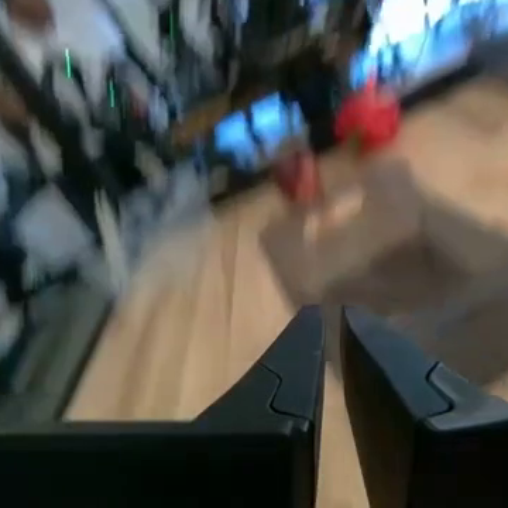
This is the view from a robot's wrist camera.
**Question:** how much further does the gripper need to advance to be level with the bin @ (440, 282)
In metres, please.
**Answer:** 0.204 m

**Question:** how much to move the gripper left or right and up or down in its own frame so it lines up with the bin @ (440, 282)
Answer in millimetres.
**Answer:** Right by 91 mm, then down by 79 mm

